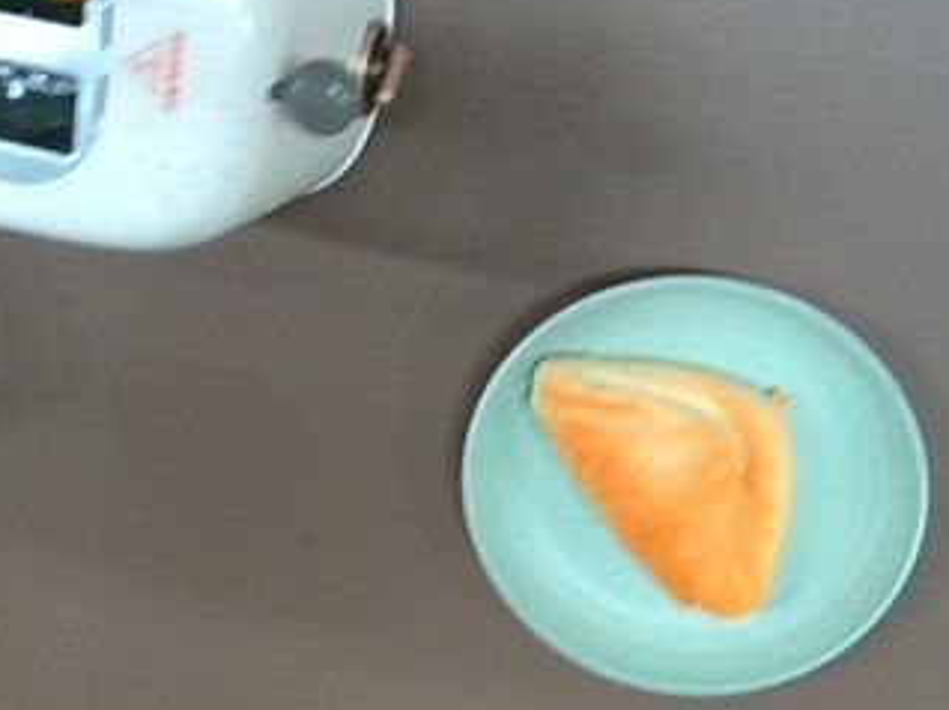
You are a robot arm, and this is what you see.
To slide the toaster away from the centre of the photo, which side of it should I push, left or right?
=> Right
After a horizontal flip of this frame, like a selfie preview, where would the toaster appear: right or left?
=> Right
